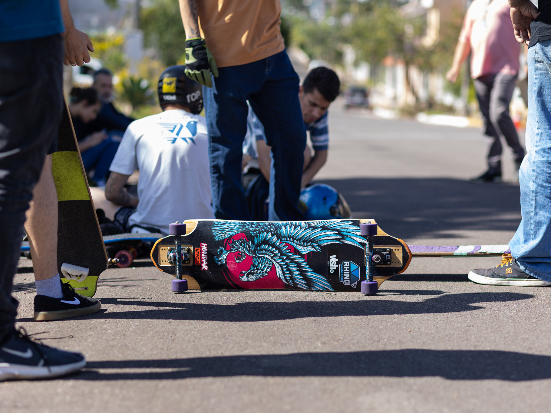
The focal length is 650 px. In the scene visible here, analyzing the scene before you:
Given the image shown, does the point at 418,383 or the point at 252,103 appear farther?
the point at 252,103

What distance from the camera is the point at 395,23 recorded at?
4780 centimetres

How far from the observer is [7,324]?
212cm

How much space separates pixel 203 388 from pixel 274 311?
90cm

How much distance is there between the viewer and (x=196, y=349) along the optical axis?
8.04ft

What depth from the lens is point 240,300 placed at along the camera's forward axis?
314 centimetres

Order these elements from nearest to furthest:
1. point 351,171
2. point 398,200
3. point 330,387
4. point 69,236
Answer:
1. point 330,387
2. point 69,236
3. point 398,200
4. point 351,171

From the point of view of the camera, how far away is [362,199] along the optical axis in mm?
6857

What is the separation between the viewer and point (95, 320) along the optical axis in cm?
283

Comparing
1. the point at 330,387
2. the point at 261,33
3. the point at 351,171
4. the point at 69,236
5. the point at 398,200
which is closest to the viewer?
the point at 330,387

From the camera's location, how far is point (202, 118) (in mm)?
4264

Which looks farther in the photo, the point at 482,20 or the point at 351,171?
the point at 351,171

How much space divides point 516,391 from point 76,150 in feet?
7.08

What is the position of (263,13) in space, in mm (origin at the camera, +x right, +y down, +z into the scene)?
(-69, -1111, 3732)

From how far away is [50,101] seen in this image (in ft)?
6.92

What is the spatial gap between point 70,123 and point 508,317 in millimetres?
2168

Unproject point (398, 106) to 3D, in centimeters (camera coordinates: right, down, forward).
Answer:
(881, -713, 4643)

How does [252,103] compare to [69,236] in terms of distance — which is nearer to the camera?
[69,236]

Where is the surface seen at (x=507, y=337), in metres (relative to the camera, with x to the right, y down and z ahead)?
(0.91, 0.52, 2.54)

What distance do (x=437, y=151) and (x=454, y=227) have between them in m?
8.45

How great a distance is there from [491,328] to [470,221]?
2980mm

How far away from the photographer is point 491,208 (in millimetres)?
6155

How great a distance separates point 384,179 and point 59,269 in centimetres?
617
